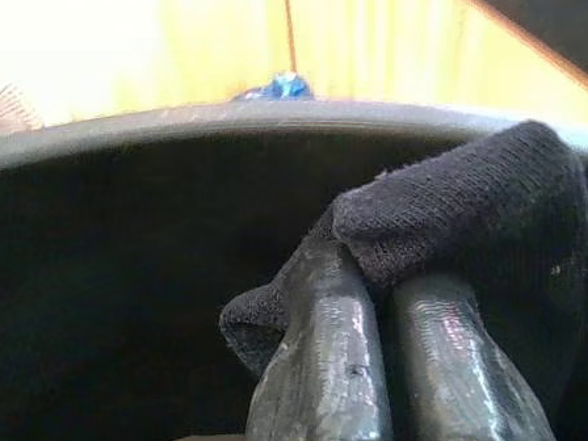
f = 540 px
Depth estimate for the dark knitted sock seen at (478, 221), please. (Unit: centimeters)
7.6cm
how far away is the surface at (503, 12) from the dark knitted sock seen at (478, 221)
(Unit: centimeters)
53.4cm
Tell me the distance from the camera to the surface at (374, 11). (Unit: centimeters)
81.1cm
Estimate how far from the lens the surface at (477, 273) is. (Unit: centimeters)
8.2cm
